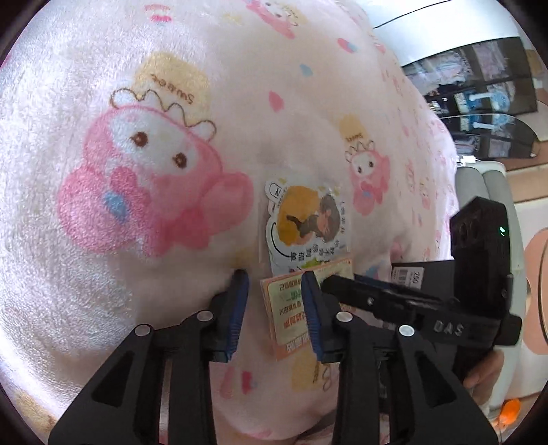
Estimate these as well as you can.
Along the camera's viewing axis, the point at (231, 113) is 10.1 cm out.
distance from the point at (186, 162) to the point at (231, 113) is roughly 4.0 cm
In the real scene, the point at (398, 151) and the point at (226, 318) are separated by 35.6 cm, point to point.
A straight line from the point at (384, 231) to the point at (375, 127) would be 12.4 cm long.
